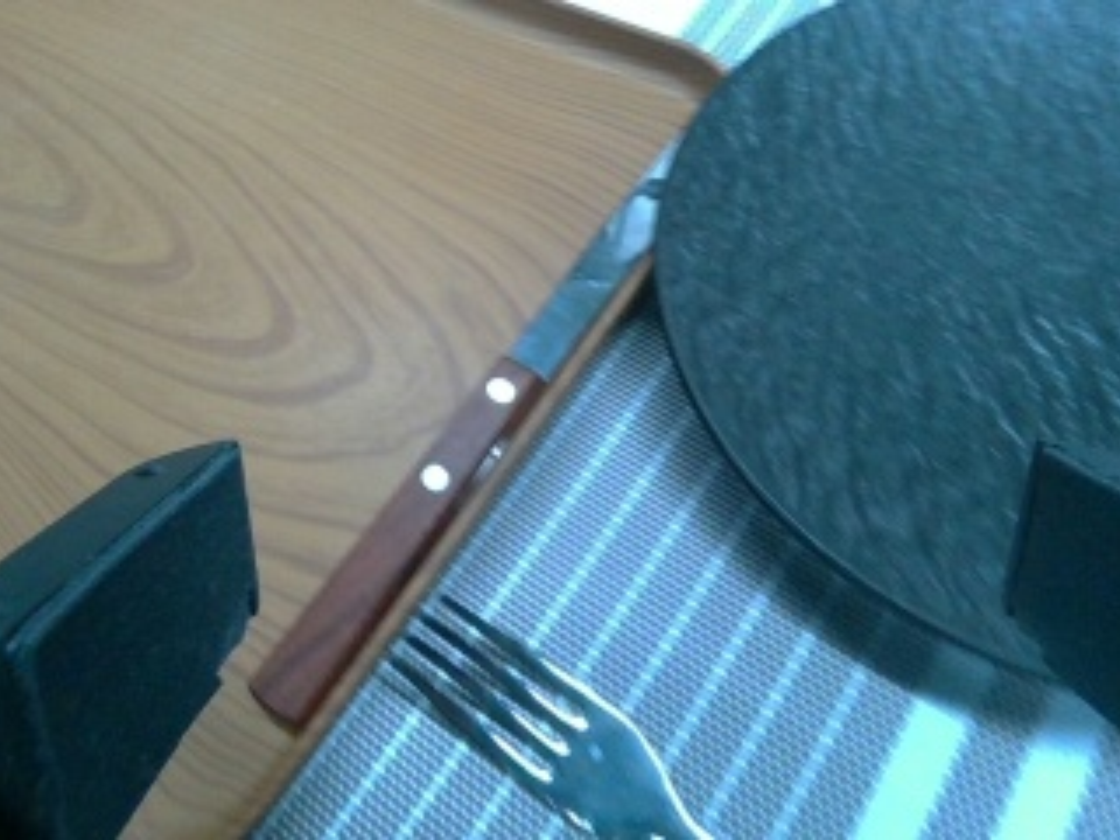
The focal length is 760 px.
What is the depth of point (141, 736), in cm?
6.9
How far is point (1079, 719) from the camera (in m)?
0.158
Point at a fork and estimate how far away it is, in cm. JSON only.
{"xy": [568, 736], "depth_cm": 16.4}
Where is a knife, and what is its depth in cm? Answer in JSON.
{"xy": [470, 481], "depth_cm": 18.3}
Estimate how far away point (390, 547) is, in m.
0.176
